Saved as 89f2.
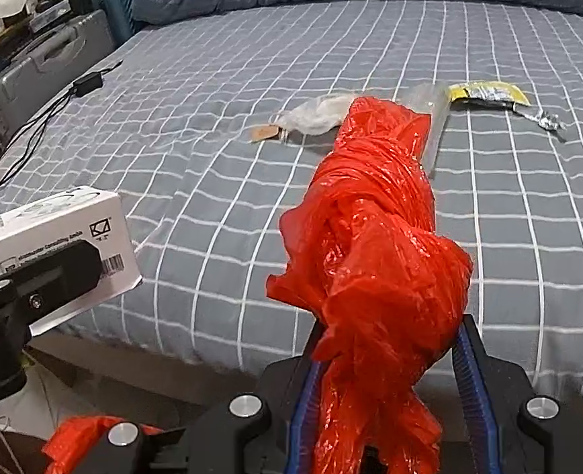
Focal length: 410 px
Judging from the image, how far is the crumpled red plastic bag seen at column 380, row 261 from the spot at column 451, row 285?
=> 1.9 cm
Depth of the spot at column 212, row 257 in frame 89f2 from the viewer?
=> 38.1 cm
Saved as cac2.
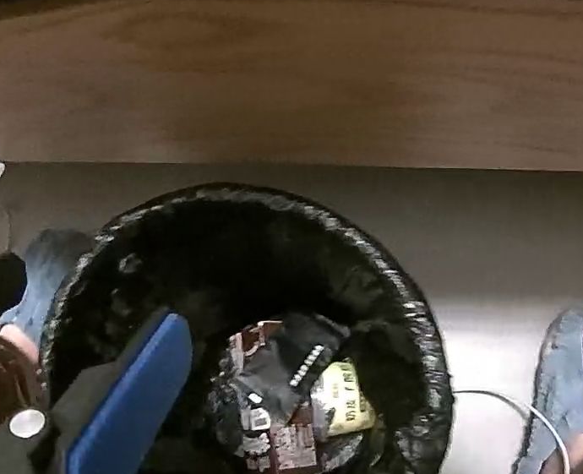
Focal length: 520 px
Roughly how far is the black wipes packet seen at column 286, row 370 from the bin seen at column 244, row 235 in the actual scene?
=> 15.4 cm
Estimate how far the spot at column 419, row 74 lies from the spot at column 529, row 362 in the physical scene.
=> 39.9 cm
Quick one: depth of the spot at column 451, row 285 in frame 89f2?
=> 9.4 cm
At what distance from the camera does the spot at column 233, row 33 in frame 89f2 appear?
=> 90.9 cm
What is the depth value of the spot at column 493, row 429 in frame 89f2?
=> 6.5 cm
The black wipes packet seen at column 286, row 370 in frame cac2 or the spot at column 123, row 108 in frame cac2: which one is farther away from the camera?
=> the black wipes packet seen at column 286, row 370 in frame cac2
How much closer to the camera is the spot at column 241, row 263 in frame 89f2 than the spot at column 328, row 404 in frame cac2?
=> 9.4 cm
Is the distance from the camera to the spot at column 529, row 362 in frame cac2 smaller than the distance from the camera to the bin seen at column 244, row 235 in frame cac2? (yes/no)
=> no
